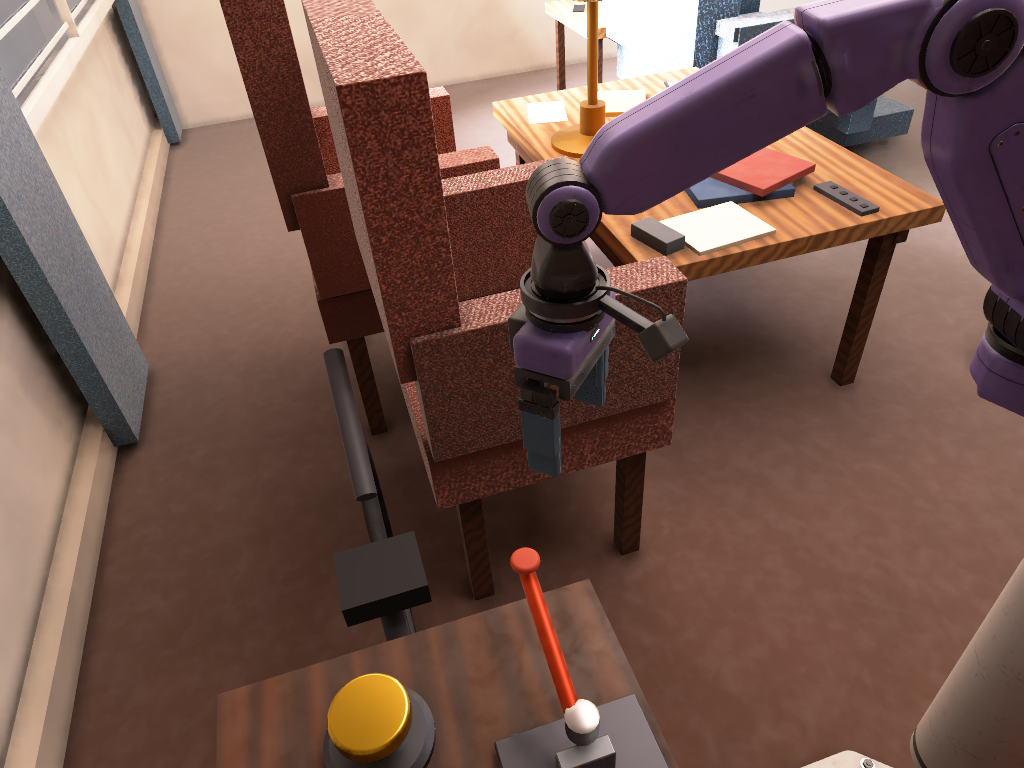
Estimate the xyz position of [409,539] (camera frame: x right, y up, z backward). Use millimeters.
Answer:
(-151, -229, -1054)

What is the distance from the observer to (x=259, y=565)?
1853mm

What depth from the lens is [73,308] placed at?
77.82 inches

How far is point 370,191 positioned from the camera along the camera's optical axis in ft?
3.33

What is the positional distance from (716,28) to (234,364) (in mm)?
2177

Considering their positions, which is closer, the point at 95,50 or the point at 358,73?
the point at 358,73

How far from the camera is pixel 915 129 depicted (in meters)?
3.70

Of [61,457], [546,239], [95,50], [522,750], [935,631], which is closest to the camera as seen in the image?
[546,239]

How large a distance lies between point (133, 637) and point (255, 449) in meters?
0.64

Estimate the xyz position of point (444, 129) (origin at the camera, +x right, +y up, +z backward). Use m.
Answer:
(-0.206, 0.775, -2.185)

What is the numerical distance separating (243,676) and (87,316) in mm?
1145

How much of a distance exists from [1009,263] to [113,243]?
124.99 inches

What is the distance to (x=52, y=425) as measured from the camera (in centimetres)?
199.3

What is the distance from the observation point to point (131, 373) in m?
2.32

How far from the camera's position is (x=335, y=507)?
6.521ft

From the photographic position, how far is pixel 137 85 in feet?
13.58

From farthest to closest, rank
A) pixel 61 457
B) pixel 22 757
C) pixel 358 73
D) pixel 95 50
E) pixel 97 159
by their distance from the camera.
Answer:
pixel 95 50
pixel 97 159
pixel 61 457
pixel 22 757
pixel 358 73

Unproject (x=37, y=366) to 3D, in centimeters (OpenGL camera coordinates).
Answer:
(-131.8, 4.9, -199.3)

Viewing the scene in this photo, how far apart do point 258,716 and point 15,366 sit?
1.61 meters

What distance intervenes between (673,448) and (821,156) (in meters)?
0.94

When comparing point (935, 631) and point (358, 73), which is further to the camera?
point (935, 631)

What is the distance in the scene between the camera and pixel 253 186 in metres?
3.72

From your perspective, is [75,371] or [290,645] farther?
[75,371]
